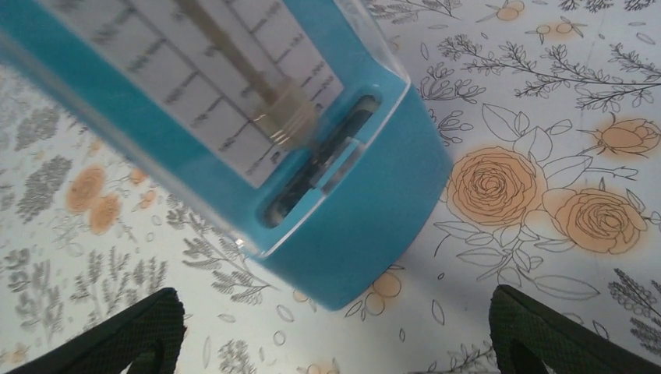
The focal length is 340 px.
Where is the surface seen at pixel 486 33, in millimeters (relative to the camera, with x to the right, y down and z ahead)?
(86, -86, 184)

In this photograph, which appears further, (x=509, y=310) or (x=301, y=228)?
(x=301, y=228)

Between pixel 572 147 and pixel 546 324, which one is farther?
pixel 572 147

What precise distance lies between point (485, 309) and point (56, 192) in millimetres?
328

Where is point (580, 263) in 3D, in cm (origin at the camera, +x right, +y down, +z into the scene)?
(9.5, 2.8, 12.7)

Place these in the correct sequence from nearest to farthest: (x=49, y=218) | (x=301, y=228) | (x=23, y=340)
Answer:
1. (x=301, y=228)
2. (x=23, y=340)
3. (x=49, y=218)

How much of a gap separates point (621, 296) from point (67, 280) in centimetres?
30.8

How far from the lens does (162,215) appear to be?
220mm

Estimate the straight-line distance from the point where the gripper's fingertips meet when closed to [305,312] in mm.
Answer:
70

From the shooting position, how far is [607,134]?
14.2 centimetres

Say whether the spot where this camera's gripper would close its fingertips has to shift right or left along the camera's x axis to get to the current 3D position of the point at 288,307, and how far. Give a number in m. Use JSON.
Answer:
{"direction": "left", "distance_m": 0.023}

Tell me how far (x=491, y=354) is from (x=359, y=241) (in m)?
0.065

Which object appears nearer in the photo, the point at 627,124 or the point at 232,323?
the point at 627,124

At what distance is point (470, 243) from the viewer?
145 millimetres

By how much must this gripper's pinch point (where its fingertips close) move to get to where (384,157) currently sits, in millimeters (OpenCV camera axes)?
(17, -45, 25)

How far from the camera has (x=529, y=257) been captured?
134 mm

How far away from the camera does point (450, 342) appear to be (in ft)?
0.435

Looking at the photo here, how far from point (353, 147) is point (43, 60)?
0.267 ft

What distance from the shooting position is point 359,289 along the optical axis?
0.150m

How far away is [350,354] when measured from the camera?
144 millimetres

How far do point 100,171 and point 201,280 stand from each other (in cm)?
15.0

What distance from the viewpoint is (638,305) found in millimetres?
116

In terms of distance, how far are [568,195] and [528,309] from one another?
0.279ft

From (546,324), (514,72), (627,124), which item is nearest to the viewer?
(546,324)

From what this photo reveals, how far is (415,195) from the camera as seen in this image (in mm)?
142

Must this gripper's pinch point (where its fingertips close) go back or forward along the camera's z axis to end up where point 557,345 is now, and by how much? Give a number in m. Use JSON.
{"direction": "back", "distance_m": 0.028}

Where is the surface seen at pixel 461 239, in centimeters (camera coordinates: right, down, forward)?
(5.7, 2.2, 14.7)
